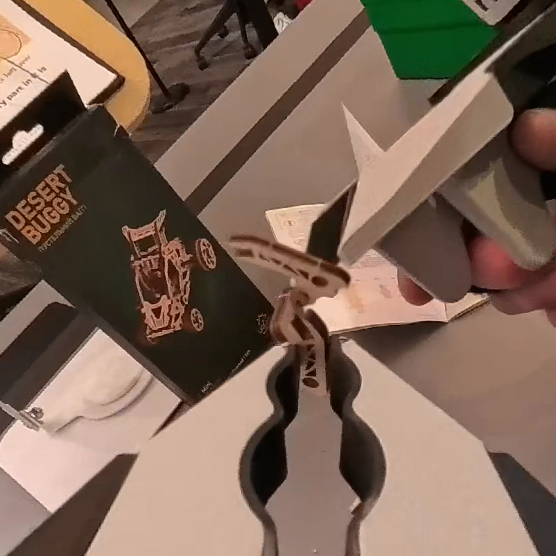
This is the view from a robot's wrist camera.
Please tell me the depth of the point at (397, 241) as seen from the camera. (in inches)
Its depth is about 7.9 inches.
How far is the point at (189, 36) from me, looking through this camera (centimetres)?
I'd estimate 419.4 centimetres.
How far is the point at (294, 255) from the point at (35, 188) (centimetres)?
They're about 22.6 centimetres apart.
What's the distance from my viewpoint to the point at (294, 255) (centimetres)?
I'd say 16.4 centimetres.
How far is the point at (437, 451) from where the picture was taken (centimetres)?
8.9 centimetres from the camera.
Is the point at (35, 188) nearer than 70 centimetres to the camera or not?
yes
